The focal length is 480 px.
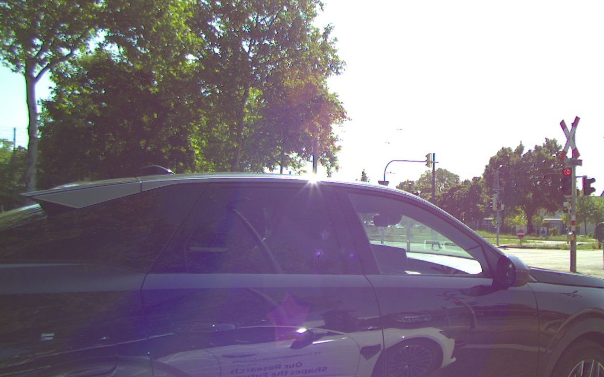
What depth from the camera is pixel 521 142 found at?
2474 inches

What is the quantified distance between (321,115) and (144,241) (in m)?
19.4

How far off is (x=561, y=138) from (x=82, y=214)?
14.9 metres

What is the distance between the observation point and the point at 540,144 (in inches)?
2527

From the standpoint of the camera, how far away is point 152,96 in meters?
27.0

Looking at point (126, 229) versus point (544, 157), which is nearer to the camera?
point (126, 229)

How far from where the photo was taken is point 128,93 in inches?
1088

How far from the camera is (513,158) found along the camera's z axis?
199 feet

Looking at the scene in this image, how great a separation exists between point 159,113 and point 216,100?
830 centimetres

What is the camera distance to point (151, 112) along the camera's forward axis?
30037 millimetres

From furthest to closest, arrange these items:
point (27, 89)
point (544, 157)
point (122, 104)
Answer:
point (544, 157) → point (122, 104) → point (27, 89)

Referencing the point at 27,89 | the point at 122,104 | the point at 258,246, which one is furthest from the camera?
the point at 122,104

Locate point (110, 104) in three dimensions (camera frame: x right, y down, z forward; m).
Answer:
(-9.76, -4.11, 25.34)

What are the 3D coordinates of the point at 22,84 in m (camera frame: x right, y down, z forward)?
(-9.26, -3.28, 16.62)

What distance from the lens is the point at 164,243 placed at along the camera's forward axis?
189cm

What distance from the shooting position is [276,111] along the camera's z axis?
20.6 metres

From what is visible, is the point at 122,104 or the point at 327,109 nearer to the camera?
the point at 327,109

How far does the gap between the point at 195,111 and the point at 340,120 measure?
7888 mm

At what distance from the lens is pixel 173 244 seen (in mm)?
1927

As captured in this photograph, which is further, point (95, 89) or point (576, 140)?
point (95, 89)

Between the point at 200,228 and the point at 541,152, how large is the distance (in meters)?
66.8

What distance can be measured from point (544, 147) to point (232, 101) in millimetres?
56319

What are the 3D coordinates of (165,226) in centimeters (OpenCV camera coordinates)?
(-54, 15, 193)
